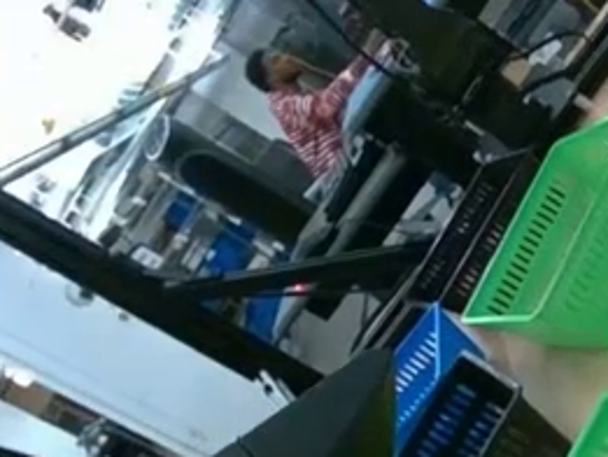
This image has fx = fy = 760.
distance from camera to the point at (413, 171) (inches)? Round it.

50 in or so.

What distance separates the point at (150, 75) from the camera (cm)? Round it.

Approximately 432 cm.

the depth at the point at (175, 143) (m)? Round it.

2.17 m, roughly.

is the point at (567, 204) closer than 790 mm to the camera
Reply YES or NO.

YES

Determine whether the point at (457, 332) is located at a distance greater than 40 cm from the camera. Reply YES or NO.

YES

